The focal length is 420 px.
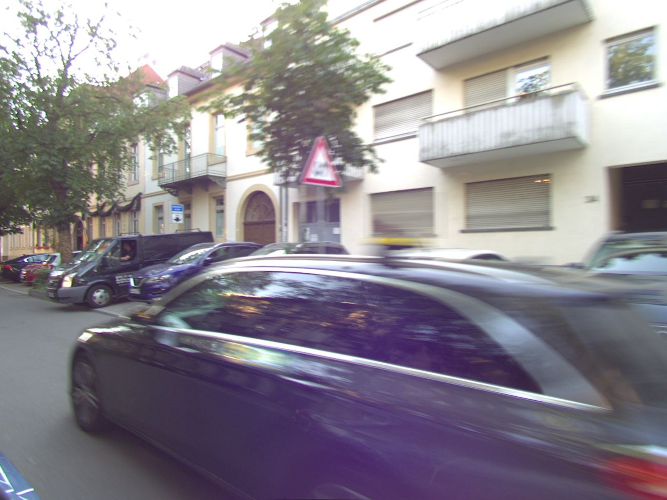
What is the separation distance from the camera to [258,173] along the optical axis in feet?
55.2

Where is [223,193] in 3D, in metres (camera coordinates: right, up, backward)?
(-4.96, 2.44, -18.53)

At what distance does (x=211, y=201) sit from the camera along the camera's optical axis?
1926 cm

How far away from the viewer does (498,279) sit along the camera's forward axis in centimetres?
156

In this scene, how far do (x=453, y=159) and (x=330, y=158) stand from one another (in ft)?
16.7

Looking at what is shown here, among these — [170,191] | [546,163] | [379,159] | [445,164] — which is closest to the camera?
[379,159]

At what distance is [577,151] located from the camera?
960cm

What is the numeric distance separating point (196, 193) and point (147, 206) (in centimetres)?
518

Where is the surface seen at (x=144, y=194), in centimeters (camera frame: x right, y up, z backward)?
(-1085, 307, -2354)

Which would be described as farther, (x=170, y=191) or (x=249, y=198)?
(x=170, y=191)

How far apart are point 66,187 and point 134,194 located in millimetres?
10725

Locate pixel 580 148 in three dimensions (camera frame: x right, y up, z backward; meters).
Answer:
(5.58, 2.24, -9.58)

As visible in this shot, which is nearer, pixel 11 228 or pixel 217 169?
pixel 217 169

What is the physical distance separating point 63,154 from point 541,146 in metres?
15.0

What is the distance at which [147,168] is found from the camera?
2340cm

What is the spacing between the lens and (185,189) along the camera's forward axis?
66.0ft

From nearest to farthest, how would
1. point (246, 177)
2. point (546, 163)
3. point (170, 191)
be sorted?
point (546, 163) → point (246, 177) → point (170, 191)

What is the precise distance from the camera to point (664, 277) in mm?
1617

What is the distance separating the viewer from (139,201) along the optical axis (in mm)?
23939

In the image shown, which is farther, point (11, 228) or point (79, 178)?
point (11, 228)

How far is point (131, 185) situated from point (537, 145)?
2286 cm

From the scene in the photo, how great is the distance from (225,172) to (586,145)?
13.9 metres

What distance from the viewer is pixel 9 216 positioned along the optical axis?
22034 millimetres
